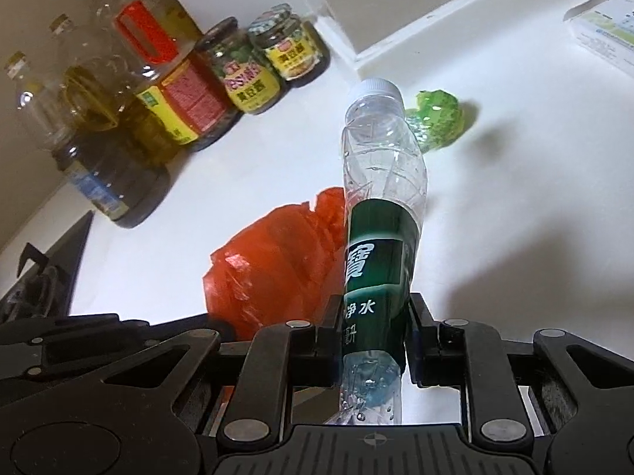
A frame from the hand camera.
What's the camera depth reading for the green label at <383, 231>?
a: 5 in
b: 3 in
Answer:
a
distance the green label at <383, 231> and the orange bag at <279, 270>
a: 1 in
b: 2 in
c: 5 in
d: 10 in
Answer:
c
Can you tell how far the orange bag at <279, 270> is from the camera?
a: 5 in
b: 39 in
c: 19 in
d: 9 in
Answer:
d
